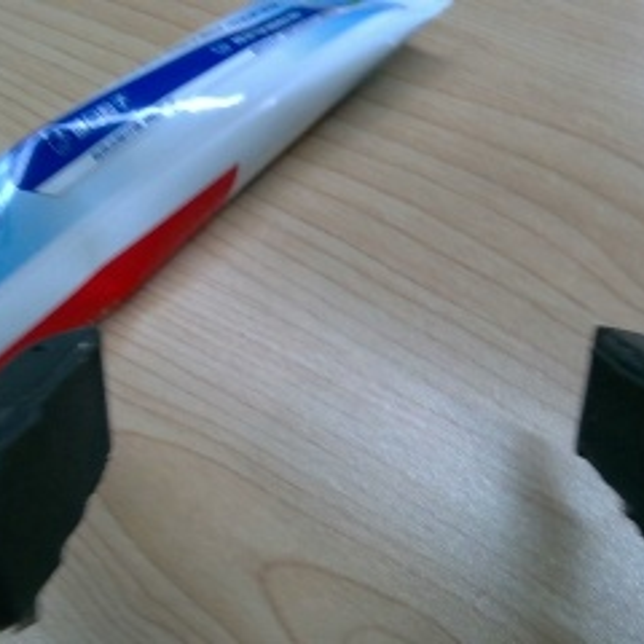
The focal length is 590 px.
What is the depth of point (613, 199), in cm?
14.3
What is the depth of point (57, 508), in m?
0.073
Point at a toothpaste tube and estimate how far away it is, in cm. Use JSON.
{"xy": [44, 237], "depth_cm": 12.7}
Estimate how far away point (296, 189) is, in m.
0.158
